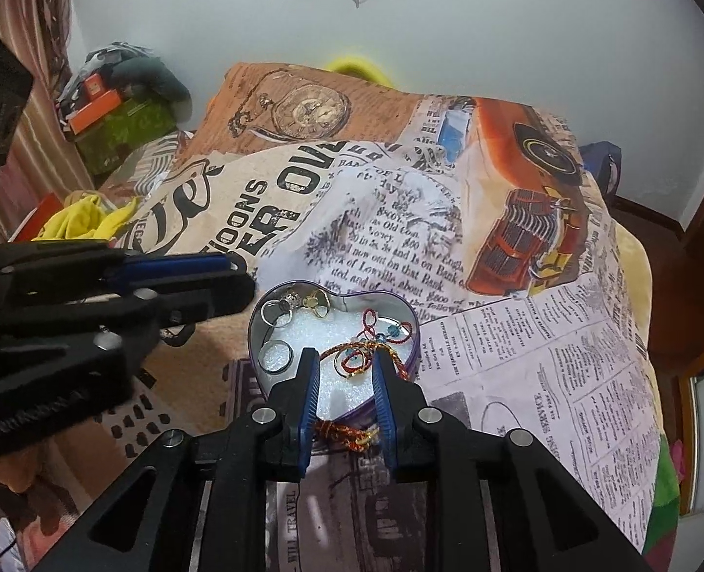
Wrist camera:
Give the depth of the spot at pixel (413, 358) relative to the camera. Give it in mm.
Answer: approx. 159 millimetres
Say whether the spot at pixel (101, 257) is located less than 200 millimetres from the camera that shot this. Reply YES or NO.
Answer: YES
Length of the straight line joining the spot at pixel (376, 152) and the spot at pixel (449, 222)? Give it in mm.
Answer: approx. 114 millimetres
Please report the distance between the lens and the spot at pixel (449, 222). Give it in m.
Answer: approx. 0.237 metres
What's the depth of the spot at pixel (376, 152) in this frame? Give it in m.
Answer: approx. 0.289 metres
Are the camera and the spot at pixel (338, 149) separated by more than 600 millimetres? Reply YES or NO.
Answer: NO
